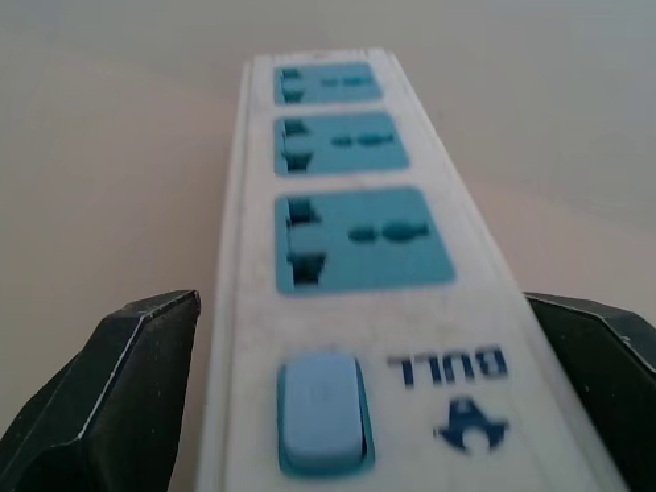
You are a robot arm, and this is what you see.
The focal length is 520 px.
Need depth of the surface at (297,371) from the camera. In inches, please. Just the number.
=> 3.1
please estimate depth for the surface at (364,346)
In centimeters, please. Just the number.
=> 8.5
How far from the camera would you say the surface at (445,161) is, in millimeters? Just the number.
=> 128
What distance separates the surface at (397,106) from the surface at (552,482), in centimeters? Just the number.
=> 11.1
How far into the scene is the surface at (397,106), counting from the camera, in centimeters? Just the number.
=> 15.2
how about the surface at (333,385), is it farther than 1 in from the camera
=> Yes.
